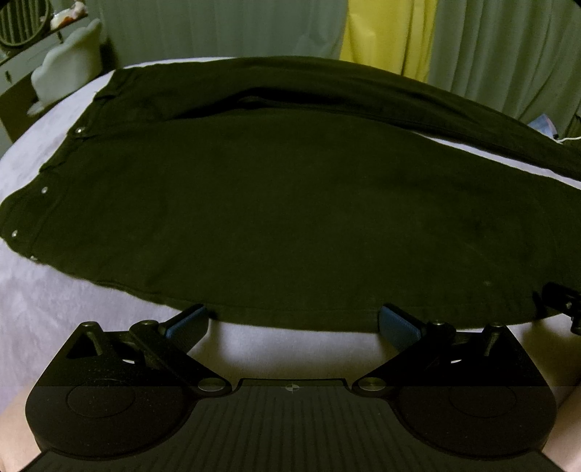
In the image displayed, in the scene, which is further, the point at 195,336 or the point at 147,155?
the point at 147,155

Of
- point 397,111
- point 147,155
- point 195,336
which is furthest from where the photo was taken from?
point 397,111

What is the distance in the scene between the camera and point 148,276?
15.5cm

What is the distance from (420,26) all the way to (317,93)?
0.724m

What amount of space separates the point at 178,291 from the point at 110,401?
108 mm

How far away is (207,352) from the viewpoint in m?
0.134

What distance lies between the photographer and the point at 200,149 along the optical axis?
22.1 centimetres

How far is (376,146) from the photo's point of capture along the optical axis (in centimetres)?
22.3

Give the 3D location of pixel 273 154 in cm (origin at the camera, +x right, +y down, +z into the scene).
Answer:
(-1.6, -7.2, 21.4)

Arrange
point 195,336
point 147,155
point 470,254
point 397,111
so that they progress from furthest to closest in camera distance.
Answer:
point 397,111
point 147,155
point 470,254
point 195,336

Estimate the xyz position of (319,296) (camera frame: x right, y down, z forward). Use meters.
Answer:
(0.015, 0.031, 0.150)

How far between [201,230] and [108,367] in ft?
0.417

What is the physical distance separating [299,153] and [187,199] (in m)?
0.098

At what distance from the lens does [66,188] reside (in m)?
0.200

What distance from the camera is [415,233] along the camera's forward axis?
17.5cm

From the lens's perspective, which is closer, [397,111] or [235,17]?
[397,111]

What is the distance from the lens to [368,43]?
0.688m

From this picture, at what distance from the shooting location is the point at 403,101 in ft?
0.899

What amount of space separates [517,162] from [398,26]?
702 mm

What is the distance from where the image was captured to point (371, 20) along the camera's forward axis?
631mm

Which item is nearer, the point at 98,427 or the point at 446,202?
the point at 98,427

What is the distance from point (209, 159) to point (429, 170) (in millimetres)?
191

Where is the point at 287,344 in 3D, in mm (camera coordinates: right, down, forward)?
(-3, 55, 136)
